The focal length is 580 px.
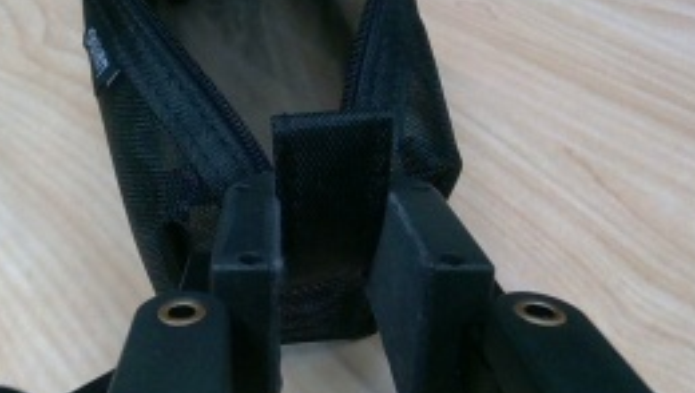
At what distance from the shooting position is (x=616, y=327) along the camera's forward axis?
17.0 cm

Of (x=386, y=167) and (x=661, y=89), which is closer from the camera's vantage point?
(x=386, y=167)

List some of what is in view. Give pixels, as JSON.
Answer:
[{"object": "black mesh pouch", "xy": [263, 52]}]

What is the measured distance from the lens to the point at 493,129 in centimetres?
22.3

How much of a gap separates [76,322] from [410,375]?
0.111 m

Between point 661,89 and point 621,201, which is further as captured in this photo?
point 661,89

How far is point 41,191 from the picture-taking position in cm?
18.4

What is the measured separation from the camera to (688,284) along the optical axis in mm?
182

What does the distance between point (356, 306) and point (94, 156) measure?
116mm

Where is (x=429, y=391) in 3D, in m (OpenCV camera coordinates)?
(0.011, 0.027, 0.082)

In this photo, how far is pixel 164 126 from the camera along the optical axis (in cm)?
9.8

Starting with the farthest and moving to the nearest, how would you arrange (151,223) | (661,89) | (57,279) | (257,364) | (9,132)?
1. (661,89)
2. (9,132)
3. (57,279)
4. (151,223)
5. (257,364)

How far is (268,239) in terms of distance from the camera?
0.257 ft

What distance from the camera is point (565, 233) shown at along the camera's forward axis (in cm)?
19.1

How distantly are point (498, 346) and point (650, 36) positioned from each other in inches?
9.76

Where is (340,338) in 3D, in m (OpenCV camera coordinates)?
(-0.002, 0.037, 0.153)

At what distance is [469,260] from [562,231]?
12.6cm

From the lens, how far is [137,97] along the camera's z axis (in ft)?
0.340
